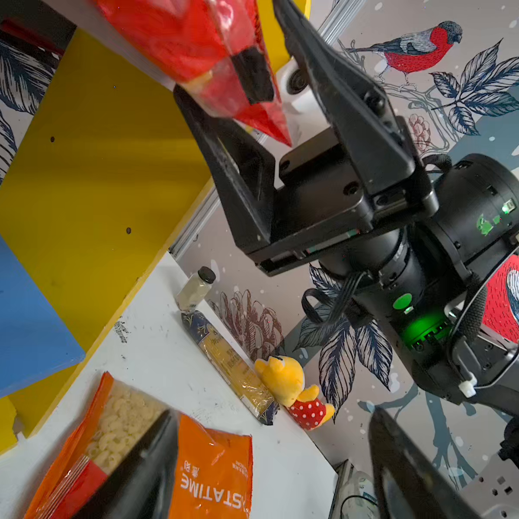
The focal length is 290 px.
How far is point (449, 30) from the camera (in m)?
0.64
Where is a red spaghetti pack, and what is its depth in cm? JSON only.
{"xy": [219, 56], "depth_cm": 10.0}
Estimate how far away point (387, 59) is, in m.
0.69
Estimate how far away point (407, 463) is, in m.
0.07
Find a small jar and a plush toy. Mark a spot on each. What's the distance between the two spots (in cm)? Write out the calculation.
Small jar: at (200, 283), depth ≈ 67.2 cm
Plush toy: at (280, 372), depth ≈ 64.9 cm
Gap across the image ≈ 25.9 cm
Depth gap = 67.2 - 64.9 = 2.3 cm
Total distance = √(gap across the image² + depth gap²) = √(25.9² + 2.3²) = 26.0 cm
